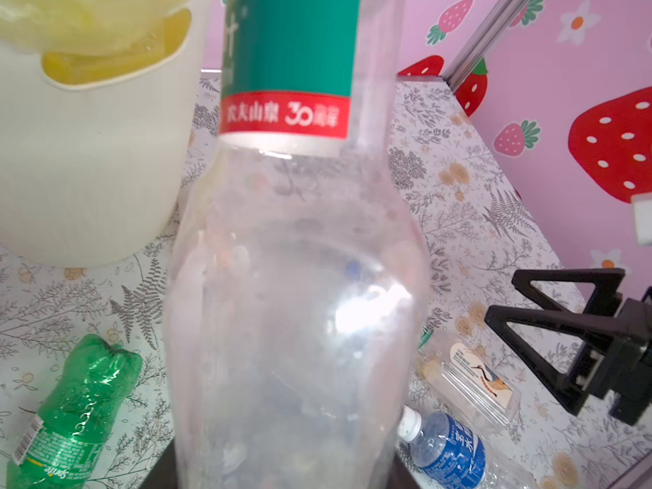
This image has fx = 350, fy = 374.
> quick q: the point at <592, 139> under 33 centimeters from the cam? Yes or no?
No
> Let me know the depth of the point at <150, 329>. (Unit: centimeters)
35.8
> what depth is the point at <434, 478> at
(Unit: centimeters)
38.9
> camera to the point at <28, 141> distance pls
(Unit: centimeters)
18.5
> Depth reading at the point at <157, 279>? (Unit: centimeters)
38.5
> depth of the point at <91, 78>
(Unit: centimeters)
17.4
